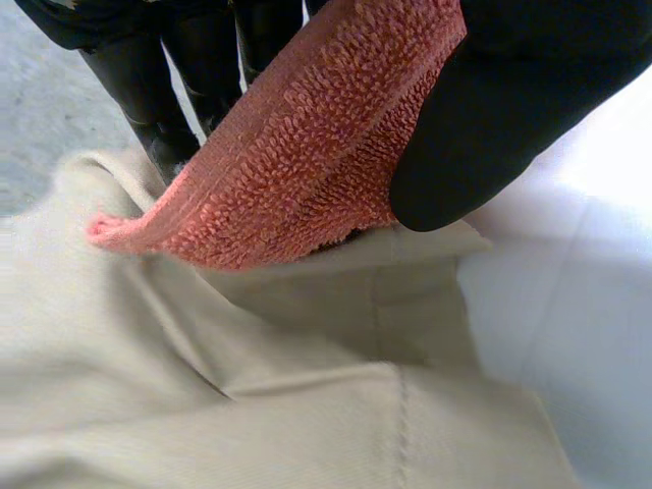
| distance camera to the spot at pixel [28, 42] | 0.481 metres |
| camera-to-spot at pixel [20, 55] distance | 0.479 metres |
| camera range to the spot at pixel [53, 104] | 0.499 metres |
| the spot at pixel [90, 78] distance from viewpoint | 0.515 metres |
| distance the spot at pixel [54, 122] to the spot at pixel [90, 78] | 0.073 metres |
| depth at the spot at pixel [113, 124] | 0.533 metres |
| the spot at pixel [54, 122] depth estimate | 0.501 metres |
